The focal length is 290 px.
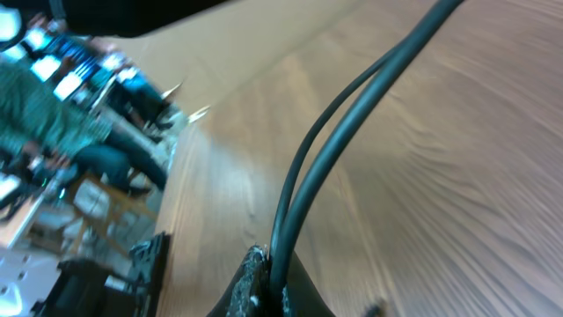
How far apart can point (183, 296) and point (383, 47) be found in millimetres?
560

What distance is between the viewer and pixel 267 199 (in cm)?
46.7

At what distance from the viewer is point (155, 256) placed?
0.508 meters

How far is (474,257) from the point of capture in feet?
0.857

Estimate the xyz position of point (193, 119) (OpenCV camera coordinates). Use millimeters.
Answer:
(-254, -113, 854)

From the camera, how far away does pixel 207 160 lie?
2.193 feet

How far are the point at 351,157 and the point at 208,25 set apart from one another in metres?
0.515

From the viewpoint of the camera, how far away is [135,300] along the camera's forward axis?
435 mm

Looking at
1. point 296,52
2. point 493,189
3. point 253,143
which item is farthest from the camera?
point 296,52

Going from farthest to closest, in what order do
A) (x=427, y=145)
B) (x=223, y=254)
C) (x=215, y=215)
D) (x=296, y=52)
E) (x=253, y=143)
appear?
(x=296, y=52) > (x=253, y=143) > (x=215, y=215) > (x=223, y=254) > (x=427, y=145)

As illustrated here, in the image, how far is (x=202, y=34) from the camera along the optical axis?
0.715 meters

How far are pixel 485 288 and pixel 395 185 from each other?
0.453 feet

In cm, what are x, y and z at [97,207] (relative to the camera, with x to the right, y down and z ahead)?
(-146.8, 40.5, 228.8)

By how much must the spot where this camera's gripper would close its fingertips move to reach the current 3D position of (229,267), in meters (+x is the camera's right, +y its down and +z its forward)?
(-0.074, 0.129, 0.330)

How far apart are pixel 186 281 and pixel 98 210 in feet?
7.437

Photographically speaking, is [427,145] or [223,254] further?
[223,254]

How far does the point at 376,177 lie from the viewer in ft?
1.231

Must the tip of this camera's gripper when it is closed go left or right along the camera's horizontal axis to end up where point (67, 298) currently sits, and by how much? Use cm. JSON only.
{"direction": "left", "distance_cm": 26.0}

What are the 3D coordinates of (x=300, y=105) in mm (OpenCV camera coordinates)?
(44, -106, 586)

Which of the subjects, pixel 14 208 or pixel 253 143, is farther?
pixel 14 208

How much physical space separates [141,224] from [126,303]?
84.55 inches

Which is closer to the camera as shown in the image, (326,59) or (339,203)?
(339,203)

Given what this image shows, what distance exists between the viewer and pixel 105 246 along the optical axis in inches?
89.09

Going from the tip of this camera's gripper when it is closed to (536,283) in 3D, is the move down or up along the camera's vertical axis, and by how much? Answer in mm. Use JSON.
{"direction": "down", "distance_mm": 67}

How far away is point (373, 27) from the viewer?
0.610 m

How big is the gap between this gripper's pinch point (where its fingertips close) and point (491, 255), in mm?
256

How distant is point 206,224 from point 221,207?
0.041 metres
